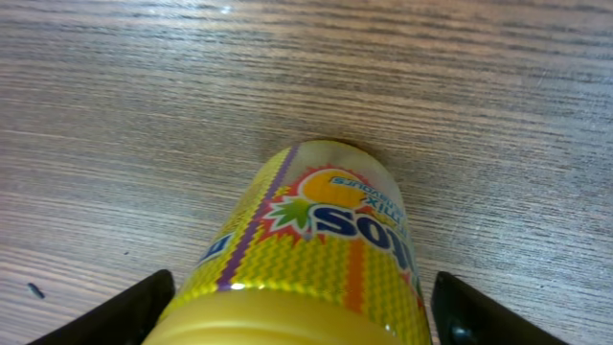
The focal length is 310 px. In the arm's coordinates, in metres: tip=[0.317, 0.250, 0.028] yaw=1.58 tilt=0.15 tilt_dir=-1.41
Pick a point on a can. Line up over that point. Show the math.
Can: at (305, 277)
Going straight down, the gripper lands at: (317, 215)
Gap right in the picture ≈ 0.005 m (measured parallel to the ground, though from here the point appears left of the landing spot)
Gap up in the picture ≈ 0.032 m (measured parallel to the ground, though from here the point appears below the landing spot)
Picture right, in the arm's axes = (cos(yaw), sin(yaw)) = (cos(1.58), sin(1.58)) = (-0.009, 1.000)
Picture up, in the arm's axes = (-sin(yaw), cos(yaw)) = (-1.000, -0.009)
Move = gap right * picture right + gap up * picture up = 0.005 * (-0.009, 1.000) + 0.032 * (-1.000, -0.009) = (-0.032, 0.005) m
New position = tip + move = (0.317, 0.250) + (-0.032, 0.005) = (0.285, 0.255) m
Length of the move = sqrt((-0.032)^2 + 0.005^2) = 0.032 m
Lined up already (within 0.02 m)? 0.032 >= 0.02, so no
